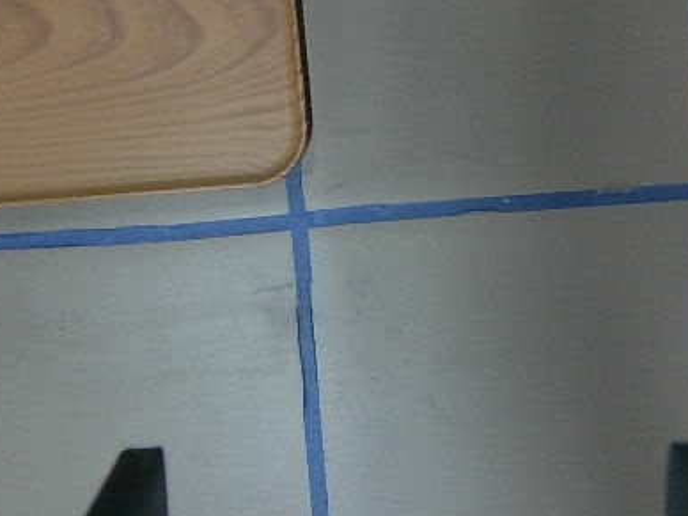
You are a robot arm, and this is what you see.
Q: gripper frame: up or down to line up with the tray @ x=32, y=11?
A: up
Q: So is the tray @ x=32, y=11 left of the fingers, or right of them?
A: left
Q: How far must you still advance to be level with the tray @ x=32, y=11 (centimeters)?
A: 34.2
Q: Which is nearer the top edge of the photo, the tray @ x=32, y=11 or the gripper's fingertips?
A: the tray @ x=32, y=11
